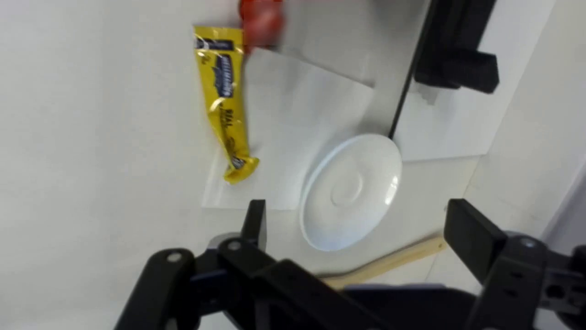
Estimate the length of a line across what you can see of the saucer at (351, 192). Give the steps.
Physical size: about 12.2 cm
Edge pixels: (307, 241), (393, 142)
Apparent size = sqrt((393 - 307)^2 + (241 - 142)^2) = 131 px
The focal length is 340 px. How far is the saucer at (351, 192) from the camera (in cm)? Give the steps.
Distance from the camera = focal length * physical size / apparent size = 340 * 12.2 / 131 = 31.7 cm
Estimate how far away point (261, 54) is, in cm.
21.2
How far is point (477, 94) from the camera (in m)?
0.369
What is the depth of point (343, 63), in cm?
25.7
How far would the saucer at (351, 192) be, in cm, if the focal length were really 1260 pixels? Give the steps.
Distance from the camera = focal length * physical size / apparent size = 1260 * 12.2 / 131 = 117.3 cm
